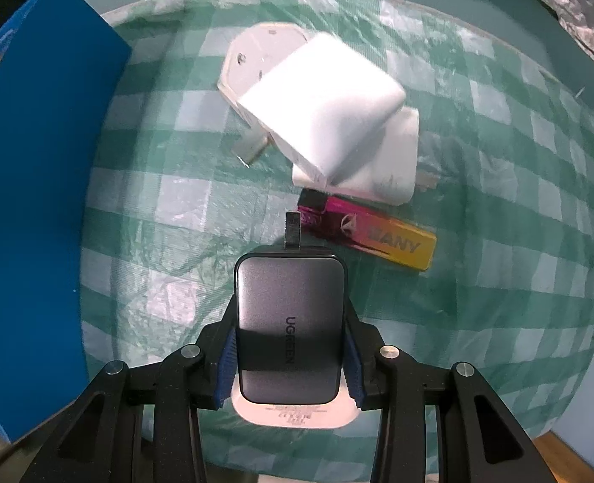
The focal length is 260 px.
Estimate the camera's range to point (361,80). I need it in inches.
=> 3.3in.
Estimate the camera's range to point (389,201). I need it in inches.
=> 4.7in.
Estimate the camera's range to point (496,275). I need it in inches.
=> 5.4in.
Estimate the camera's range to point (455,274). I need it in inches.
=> 5.4in.
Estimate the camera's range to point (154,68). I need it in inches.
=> 5.6in.
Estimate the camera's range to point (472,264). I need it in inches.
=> 5.4in.
